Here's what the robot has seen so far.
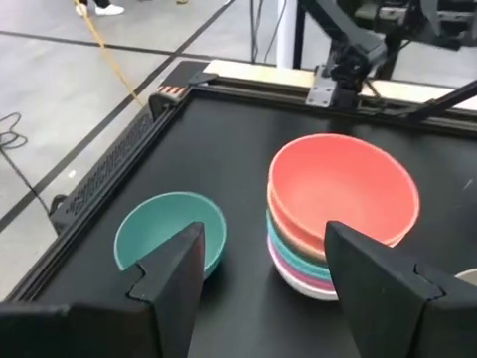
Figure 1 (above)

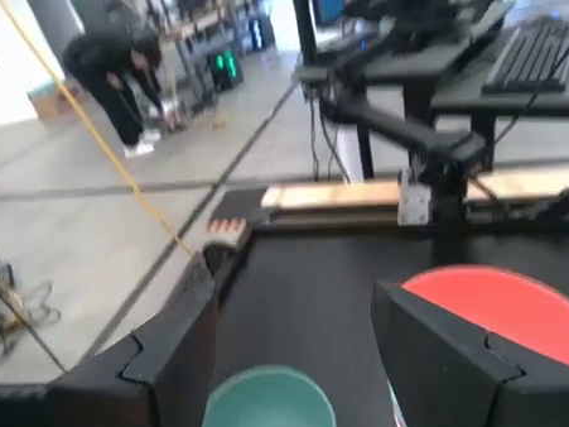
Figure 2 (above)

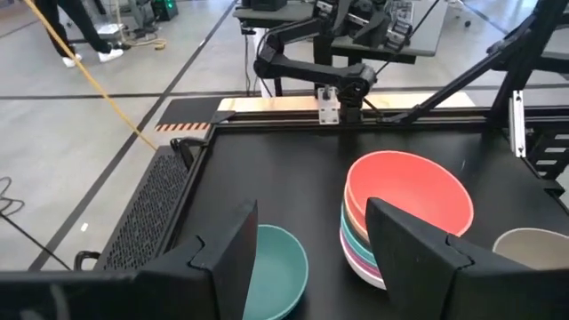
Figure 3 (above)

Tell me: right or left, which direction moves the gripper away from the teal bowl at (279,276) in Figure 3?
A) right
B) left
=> A
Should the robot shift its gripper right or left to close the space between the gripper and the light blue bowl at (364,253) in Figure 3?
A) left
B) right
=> B
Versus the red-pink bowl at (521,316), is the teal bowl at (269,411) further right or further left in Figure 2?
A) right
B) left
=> B
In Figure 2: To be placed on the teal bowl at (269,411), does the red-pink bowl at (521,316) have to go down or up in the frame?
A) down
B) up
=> A
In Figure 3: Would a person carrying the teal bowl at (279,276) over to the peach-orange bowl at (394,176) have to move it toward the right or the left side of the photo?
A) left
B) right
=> B
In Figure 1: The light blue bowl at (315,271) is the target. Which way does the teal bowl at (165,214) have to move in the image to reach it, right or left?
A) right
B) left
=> A
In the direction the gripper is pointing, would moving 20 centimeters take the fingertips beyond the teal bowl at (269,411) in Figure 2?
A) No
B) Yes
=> A
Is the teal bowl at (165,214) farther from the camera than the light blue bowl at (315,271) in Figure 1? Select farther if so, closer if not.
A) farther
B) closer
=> A
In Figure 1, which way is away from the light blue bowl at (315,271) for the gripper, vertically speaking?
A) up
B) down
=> A
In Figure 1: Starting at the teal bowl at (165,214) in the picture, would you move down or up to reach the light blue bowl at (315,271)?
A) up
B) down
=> B
